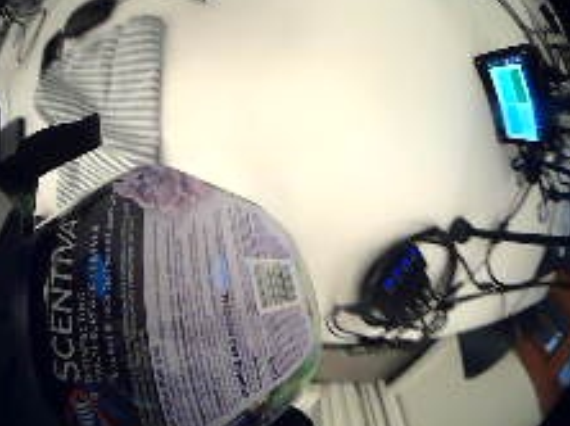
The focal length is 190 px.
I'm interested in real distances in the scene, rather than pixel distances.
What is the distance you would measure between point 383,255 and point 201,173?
0.24 m

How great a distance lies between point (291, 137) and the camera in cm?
18.6

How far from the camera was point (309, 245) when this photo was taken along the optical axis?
0.23m

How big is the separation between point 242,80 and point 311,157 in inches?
4.16

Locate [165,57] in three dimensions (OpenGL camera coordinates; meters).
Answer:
(-0.125, 0.167, -0.144)

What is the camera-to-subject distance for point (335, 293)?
253 millimetres

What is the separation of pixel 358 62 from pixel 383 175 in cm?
12.8

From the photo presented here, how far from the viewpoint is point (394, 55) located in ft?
0.53

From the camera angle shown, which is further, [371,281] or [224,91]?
[371,281]

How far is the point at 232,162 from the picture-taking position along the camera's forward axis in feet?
0.62

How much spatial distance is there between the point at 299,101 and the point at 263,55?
0.201ft

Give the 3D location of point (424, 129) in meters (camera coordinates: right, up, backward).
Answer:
(0.171, 0.097, -0.191)

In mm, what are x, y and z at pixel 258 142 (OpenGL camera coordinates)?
(-26, 71, -185)

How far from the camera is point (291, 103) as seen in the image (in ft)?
0.57

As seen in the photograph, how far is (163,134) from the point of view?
0.562 ft

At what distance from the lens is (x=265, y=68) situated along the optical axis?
161 millimetres

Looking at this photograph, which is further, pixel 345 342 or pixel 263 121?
pixel 345 342

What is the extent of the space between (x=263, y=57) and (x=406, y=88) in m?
0.16

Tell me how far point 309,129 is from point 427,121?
15.1cm

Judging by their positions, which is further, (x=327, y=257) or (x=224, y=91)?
(x=327, y=257)

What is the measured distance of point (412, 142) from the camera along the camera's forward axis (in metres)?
0.20
